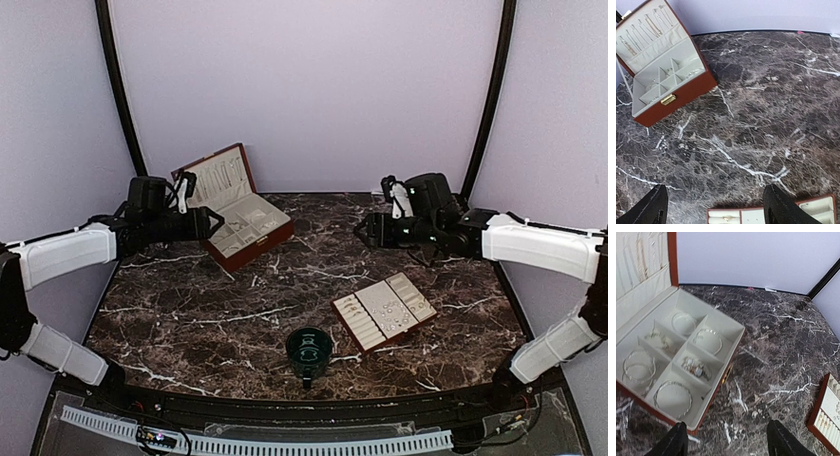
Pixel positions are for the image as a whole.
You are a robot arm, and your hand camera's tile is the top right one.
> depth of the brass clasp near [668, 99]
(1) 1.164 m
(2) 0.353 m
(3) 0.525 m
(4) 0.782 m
(2) 0.353 m
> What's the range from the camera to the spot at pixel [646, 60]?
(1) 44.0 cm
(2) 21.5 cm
(1) 44.0 cm
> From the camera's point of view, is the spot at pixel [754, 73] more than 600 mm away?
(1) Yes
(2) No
(2) No
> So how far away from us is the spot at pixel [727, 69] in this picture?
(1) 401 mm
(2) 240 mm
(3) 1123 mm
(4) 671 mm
(1) 401 mm
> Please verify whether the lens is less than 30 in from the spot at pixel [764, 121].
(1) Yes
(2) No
(1) Yes
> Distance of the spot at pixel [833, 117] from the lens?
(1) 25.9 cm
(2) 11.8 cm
(1) 25.9 cm
